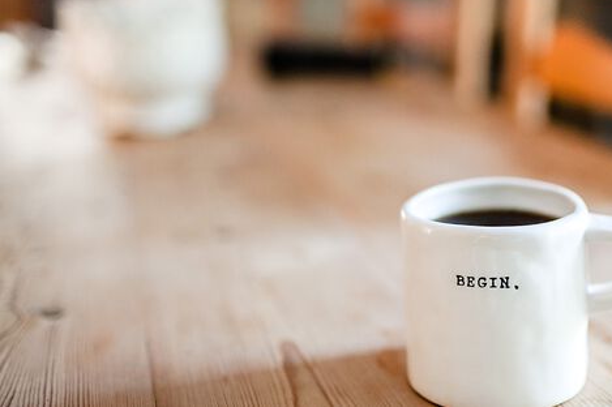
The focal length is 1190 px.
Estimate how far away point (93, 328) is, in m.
0.67
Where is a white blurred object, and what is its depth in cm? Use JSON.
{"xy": [149, 43], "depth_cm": 112.2}
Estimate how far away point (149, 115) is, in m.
1.17
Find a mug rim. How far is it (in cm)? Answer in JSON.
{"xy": [495, 180], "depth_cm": 61.2}
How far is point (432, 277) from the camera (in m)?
0.56
